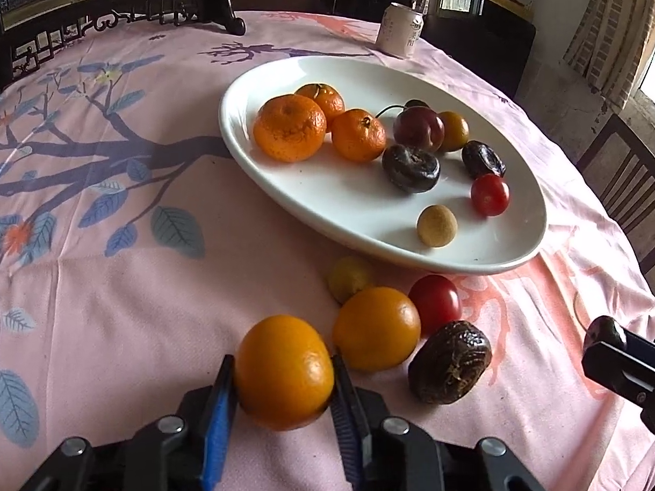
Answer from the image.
(1) Based on this photo, what's the distance between the brown wrinkled chestnut at pixel <450, 361> and the red tomato at pixel <435, 301> in cm?
Solution: 3 cm
(2) Please report the distance between the lens and the red tomato. Give it in cm.
Solution: 14 cm
(3) the yellowish fruit at pixel <350, 278> vs the small orange fruit at pixel <283, 372>, which is further away
Solution: The yellowish fruit
(4) Tell me if the small orange fruit at pixel <283, 372> is wider than 5.9 cm.
Solution: No
